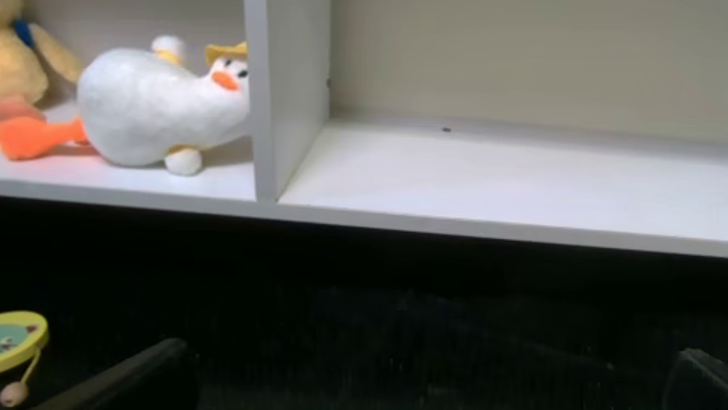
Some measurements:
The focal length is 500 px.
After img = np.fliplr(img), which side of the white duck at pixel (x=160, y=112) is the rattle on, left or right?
right

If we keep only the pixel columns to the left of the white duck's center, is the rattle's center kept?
yes

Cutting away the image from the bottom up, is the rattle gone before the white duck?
yes

